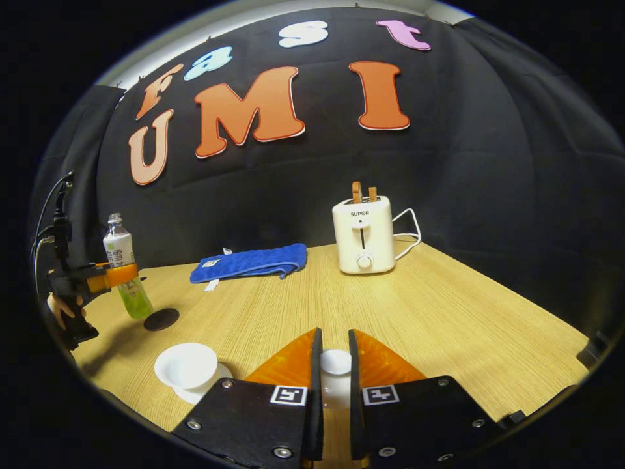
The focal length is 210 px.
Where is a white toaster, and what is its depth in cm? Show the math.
Position in the image: (364, 230)
Edge pixels: (336, 238), (392, 232)
Size in the image = √((392 - 336)² + (238 - 232)²) = 56 px
Actual size ≈ 11.9 cm
Distance from the camera = focal length · actual size / size in the image = 210 · 11.9 / 56 = 44.6 cm
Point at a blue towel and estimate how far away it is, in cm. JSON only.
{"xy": [282, 259], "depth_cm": 53.5}
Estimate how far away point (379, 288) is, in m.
0.371
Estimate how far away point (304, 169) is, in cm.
59.5
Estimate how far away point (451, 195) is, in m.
0.589
